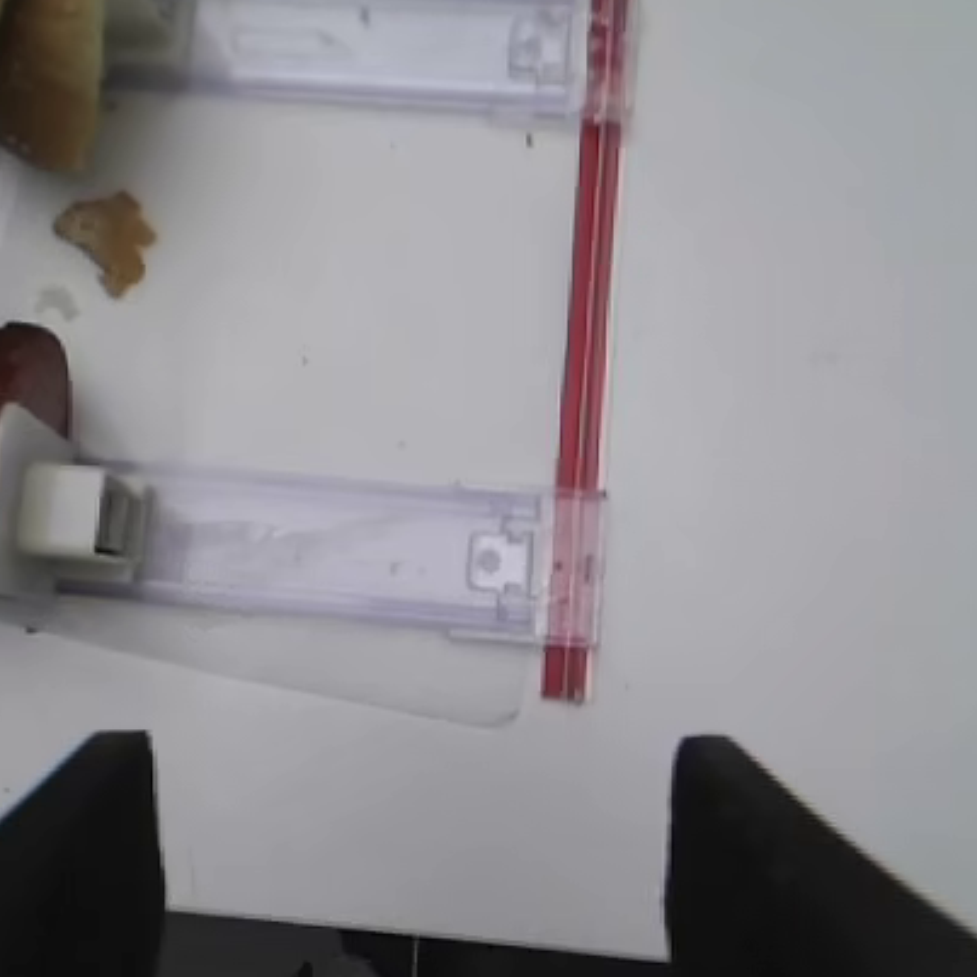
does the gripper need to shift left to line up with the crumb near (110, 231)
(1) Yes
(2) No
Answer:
(1) Yes
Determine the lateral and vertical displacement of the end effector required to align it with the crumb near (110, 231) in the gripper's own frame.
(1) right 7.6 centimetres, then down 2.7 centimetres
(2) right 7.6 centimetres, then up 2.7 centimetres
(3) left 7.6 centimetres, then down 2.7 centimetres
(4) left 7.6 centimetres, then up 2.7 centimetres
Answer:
(4) left 7.6 centimetres, then up 2.7 centimetres
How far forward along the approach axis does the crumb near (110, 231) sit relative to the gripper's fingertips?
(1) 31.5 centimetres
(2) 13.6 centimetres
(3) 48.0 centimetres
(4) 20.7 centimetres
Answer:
(4) 20.7 centimetres
